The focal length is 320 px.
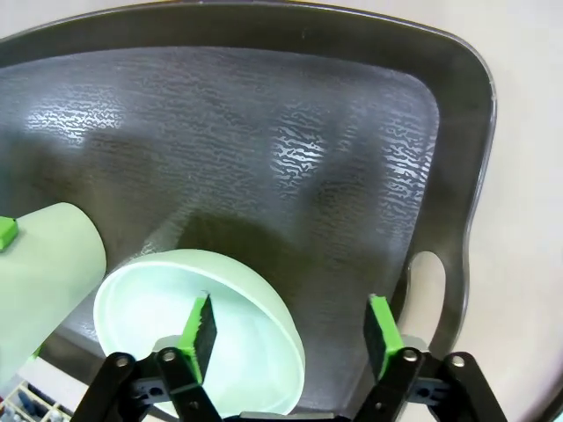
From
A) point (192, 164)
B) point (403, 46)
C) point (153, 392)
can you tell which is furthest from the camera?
point (192, 164)

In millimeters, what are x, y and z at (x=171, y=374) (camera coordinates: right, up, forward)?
(-35, -49, 88)

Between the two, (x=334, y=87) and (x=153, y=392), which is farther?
(x=334, y=87)

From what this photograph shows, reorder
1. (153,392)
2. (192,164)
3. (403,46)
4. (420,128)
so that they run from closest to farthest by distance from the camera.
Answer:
(153,392)
(403,46)
(420,128)
(192,164)

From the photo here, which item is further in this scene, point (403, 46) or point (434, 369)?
point (403, 46)

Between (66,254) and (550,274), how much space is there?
0.302 m

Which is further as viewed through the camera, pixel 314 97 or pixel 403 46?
pixel 314 97

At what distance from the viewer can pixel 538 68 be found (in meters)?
0.119

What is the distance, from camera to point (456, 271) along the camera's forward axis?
0.133 m

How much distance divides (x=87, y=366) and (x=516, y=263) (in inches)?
13.69

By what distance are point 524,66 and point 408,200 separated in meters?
0.103

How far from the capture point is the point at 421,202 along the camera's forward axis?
15.2 cm

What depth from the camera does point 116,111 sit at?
16.1 cm

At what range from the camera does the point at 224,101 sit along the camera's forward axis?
0.495 ft

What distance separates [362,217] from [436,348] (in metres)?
0.080

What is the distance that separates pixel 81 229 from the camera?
0.177 metres

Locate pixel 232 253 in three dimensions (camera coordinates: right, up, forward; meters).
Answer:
(-0.028, -0.020, 0.178)

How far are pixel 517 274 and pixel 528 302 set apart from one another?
28 mm

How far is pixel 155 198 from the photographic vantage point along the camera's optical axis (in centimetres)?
17.5

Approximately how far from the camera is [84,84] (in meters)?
0.158

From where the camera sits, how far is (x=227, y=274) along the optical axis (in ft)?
0.408

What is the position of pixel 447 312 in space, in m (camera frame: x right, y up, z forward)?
(0.081, -0.047, 0.138)

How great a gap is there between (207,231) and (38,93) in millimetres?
161
